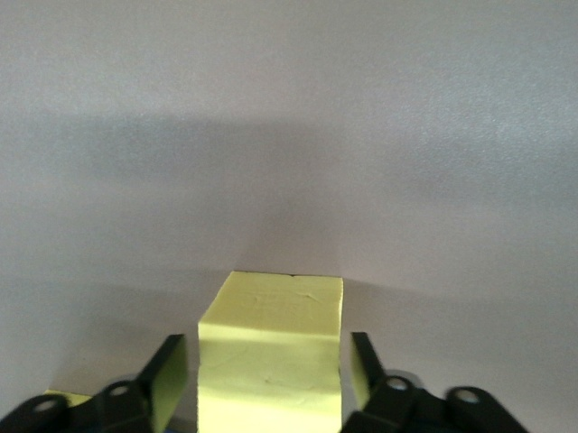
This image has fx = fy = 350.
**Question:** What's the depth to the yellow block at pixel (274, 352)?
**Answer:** 13.6 cm

